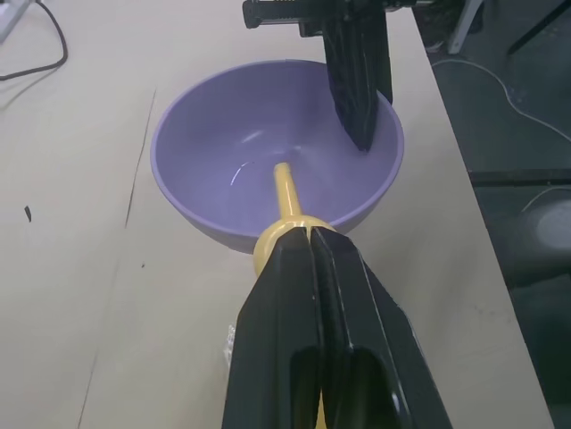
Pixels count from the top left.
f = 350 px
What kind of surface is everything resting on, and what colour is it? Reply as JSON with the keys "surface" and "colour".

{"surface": "table", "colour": "off-white"}

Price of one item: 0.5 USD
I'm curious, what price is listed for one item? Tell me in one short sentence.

The listed price for one item is 0.5 USD.

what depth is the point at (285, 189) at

5.4 inches.

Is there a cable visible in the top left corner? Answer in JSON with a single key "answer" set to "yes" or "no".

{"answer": "yes"}

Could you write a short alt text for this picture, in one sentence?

Dark gripper fingers hold a yellow object by a purple bowl on a pale tabletop, with another dark gripper reaching in from above.

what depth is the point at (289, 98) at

8.6 inches.

